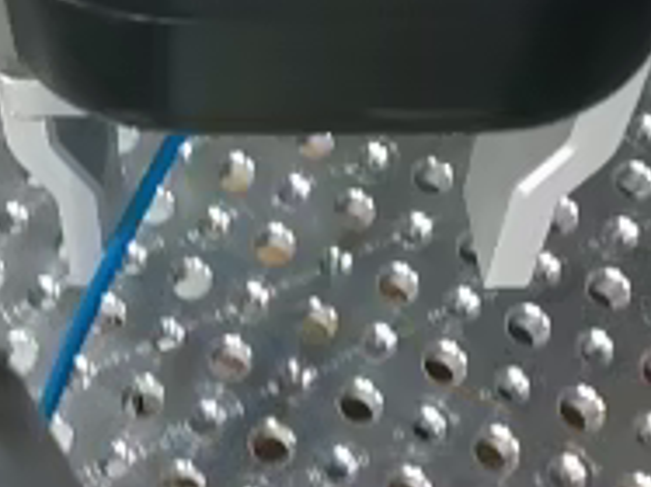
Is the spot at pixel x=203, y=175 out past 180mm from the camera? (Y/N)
Y

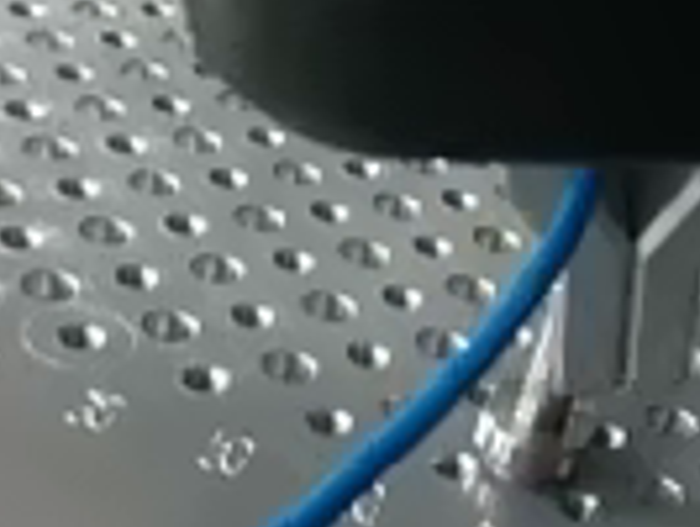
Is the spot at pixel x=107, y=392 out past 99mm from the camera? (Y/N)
Y

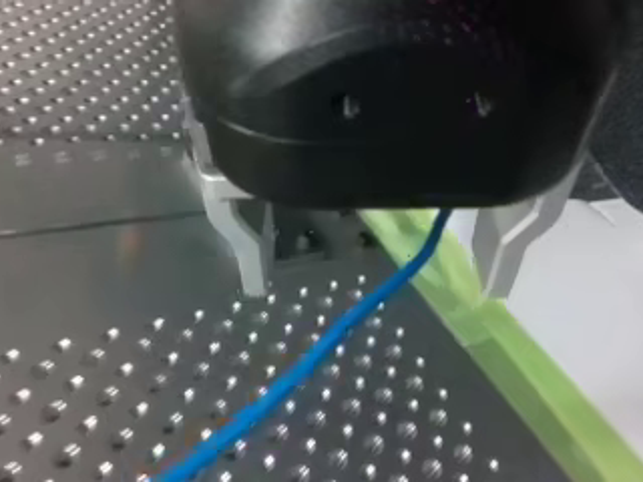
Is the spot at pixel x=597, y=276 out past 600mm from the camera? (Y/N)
N

